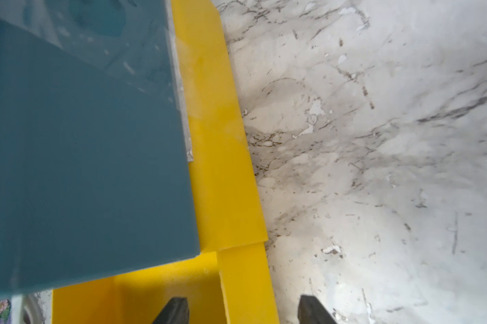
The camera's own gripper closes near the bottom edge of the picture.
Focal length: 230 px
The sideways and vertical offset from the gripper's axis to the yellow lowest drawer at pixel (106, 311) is 13.1 cm to the left and 12.1 cm down.
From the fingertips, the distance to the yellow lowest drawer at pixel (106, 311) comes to 19.8 cm.
